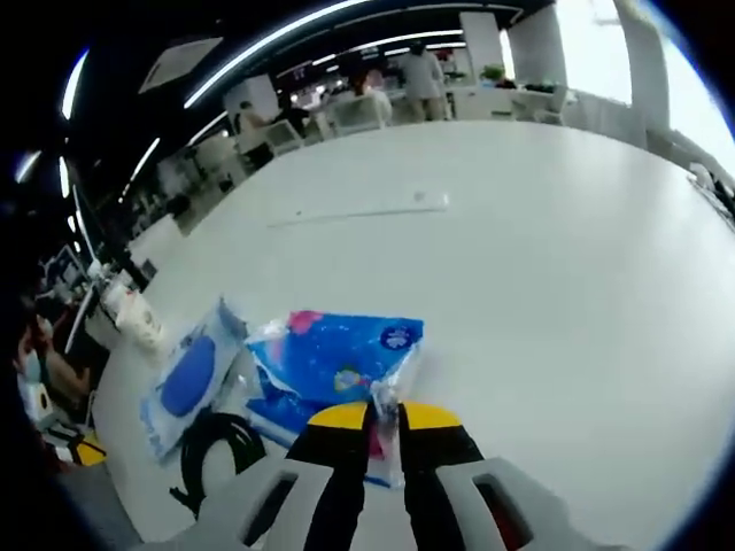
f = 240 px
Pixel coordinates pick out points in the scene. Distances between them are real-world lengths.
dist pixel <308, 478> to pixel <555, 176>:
46.5 cm
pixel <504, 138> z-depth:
45.8 cm
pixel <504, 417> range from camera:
12.3 cm
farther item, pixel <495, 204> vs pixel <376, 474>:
pixel <495, 204>
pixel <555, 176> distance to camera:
29.7 cm
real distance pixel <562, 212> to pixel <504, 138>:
35.9 cm
